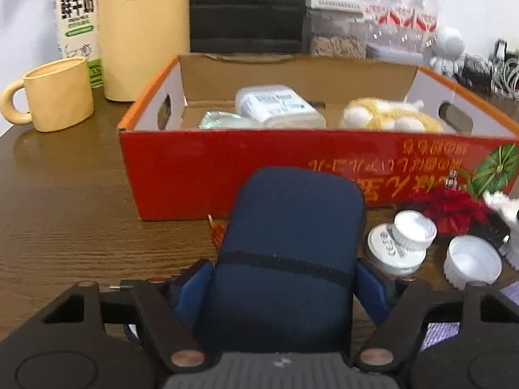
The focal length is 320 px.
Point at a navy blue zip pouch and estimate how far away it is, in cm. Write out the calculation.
Location: (290, 242)
Edge pixels: (218, 256), (353, 272)
Span in the image = sqrt((353 - 218)^2 + (272 - 256)^2) = 136 px
Real span ≈ 5.5 cm
Depth = focal length * real span / span in the image = 320 * 5.5 / 136 = 12.9 cm
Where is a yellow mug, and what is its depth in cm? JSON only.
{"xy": [56, 99], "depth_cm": 31.3}
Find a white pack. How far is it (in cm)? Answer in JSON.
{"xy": [277, 105], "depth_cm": 29.2}
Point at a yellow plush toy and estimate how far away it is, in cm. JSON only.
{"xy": [389, 114], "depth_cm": 25.1}
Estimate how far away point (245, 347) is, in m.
0.108
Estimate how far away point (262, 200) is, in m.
0.140
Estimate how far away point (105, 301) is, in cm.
8.2
